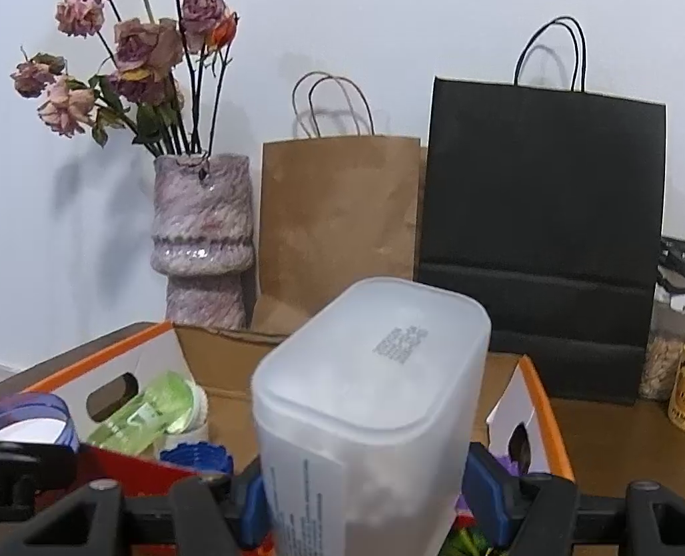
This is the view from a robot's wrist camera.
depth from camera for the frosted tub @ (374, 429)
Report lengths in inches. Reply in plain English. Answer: The frosted tub @ (374, 429) has a depth from the camera of 3.2 inches.
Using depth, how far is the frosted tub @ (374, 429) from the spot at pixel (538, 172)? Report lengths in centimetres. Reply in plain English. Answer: The frosted tub @ (374, 429) and the spot at pixel (538, 172) are 44.9 centimetres apart.
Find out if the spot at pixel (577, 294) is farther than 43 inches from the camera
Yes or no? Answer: No
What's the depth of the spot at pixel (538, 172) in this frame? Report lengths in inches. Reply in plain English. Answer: The camera is separated from the spot at pixel (538, 172) by 18.3 inches.
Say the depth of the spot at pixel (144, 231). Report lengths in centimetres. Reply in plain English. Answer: Measured from the camera, the spot at pixel (144, 231) is 73.3 centimetres away.
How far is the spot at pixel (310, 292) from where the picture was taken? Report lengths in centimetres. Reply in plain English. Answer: The distance between the lens and the spot at pixel (310, 292) is 59.2 centimetres.
